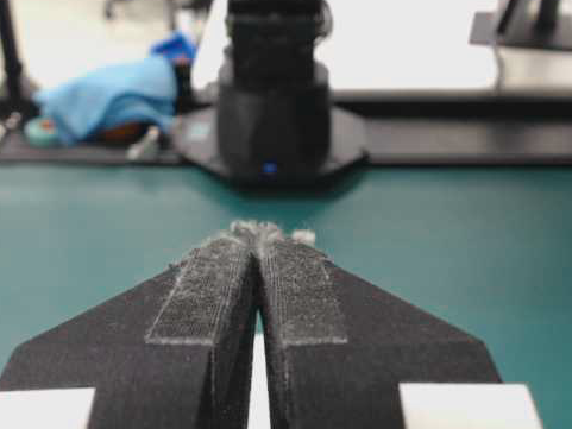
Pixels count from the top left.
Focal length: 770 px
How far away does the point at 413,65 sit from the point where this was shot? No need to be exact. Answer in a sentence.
The camera is separated from the point at 413,65 by 112 cm.
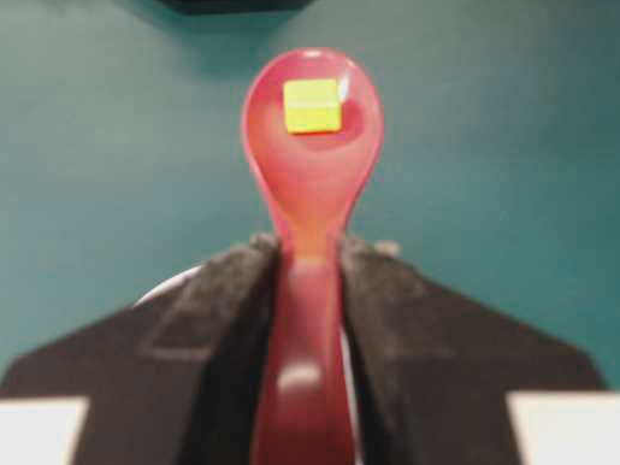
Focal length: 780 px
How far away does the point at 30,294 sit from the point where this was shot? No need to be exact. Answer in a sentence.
The camera is separated from the point at 30,294 by 43 cm.
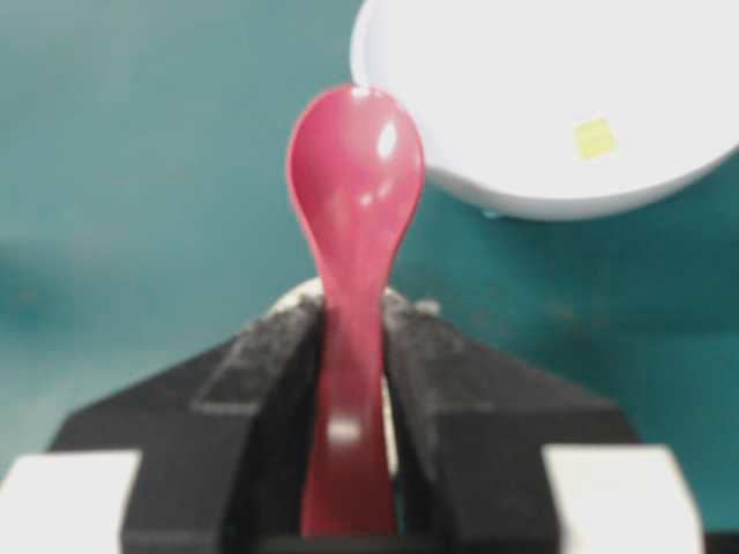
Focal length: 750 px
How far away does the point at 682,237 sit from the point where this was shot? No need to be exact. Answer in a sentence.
The camera is separated from the point at 682,237 by 29 cm.
